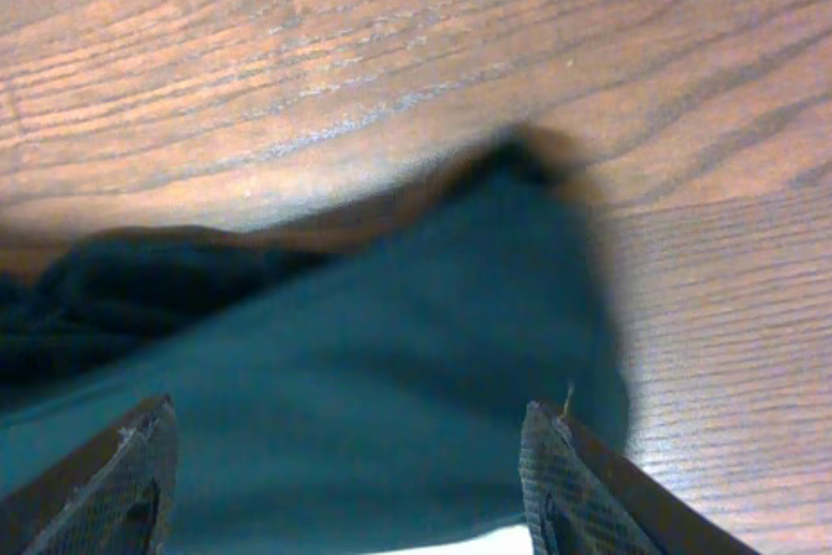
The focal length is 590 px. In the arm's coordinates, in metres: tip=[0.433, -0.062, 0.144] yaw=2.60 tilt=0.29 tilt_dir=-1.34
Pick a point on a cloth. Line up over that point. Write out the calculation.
Cloth: at (353, 367)
Going straight down, the gripper lands at: (425, 237)
Offset right in the picture ~ -0.028 m
Offset up in the picture ~ -0.056 m
Picture right, in the arm's axes = (cos(yaw), sin(yaw)) = (cos(2.60), sin(2.60)) = (-0.857, 0.516)
Picture up, in the arm's axes = (-sin(yaw), cos(yaw)) = (-0.516, -0.857)
Move = offset right * picture right + offset up * picture up = -0.028 * (-0.857, 0.516) + (-0.056) * (-0.516, -0.857) = (0.053, 0.034) m
Goal = tip + move = (0.433, -0.062) + (0.053, 0.034) = (0.486, -0.028) m
Distance to move = sqrt(0.053**2 + 0.034**2) = 0.063 m
Lined up before moving (within 0.02 m)? 0.063 >= 0.02, so no
